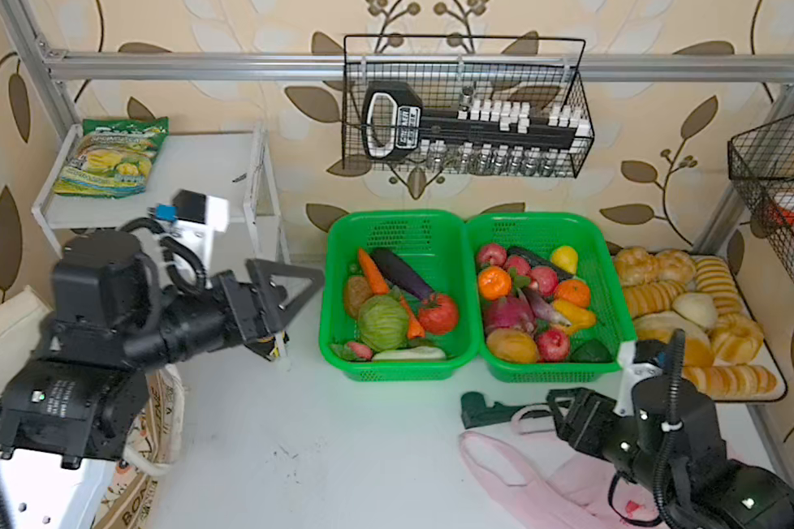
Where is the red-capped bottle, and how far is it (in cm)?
(787, 209), 82.3 cm
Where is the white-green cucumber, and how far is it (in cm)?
(419, 354), 103.7 cm
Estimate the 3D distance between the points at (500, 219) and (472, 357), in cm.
34.2
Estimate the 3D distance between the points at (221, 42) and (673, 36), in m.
0.679
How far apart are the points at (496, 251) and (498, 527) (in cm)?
52.6
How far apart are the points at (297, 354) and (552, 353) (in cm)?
43.9
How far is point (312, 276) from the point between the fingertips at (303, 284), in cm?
4.5
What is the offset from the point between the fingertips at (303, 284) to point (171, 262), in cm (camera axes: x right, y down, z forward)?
-10.7, -1.5, -7.2
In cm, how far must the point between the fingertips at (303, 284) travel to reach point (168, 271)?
13.1
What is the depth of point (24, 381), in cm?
42.0
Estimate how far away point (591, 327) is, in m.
1.068
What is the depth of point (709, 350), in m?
1.046
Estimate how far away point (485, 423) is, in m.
0.985
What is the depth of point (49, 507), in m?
0.392
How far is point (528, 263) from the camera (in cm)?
115.7
